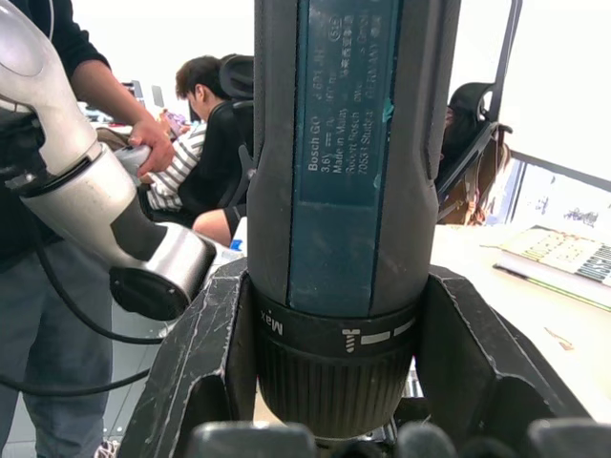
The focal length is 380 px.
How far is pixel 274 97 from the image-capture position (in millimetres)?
63

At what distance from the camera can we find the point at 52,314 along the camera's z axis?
66.0 cm

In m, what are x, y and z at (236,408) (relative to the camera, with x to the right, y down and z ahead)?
(-0.012, 0.029, 0.060)

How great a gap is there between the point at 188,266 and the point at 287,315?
233 millimetres

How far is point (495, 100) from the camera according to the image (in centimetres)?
133.8

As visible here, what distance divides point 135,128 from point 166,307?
1.850ft

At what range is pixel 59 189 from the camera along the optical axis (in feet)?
0.797

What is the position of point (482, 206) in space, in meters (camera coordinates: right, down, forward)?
(0.649, -0.073, 1.393)

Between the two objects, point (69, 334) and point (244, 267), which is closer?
point (244, 267)

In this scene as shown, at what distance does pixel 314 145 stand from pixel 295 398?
5.4cm

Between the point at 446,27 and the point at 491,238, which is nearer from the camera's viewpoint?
the point at 446,27

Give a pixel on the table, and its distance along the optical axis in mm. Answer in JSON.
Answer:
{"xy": [516, 310], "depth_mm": 455}

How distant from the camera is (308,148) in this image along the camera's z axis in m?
0.062

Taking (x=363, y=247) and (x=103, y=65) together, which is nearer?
(x=363, y=247)

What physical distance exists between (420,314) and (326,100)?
0.049 m

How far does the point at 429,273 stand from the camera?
0.260 feet

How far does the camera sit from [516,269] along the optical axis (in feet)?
1.787

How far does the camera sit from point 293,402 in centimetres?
8.1
